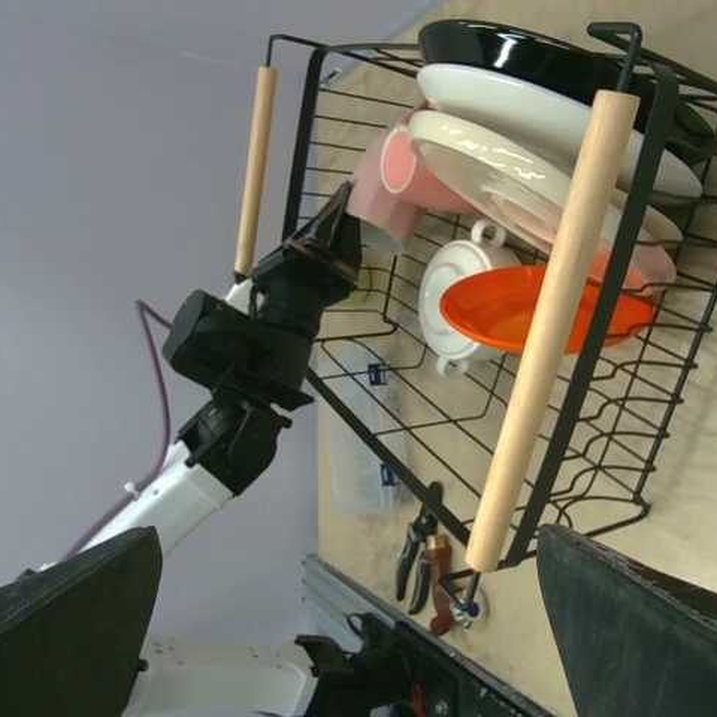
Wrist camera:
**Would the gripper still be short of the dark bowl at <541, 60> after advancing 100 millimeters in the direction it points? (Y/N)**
Y

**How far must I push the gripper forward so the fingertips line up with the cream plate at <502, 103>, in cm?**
27.5 centimeters

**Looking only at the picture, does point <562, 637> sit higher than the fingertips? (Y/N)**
N

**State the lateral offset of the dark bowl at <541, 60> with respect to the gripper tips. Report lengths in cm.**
Right by 10.4 centimeters

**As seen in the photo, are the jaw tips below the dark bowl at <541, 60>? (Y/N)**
Y

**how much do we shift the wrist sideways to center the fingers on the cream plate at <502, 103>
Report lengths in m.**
Right by 0.088 meters

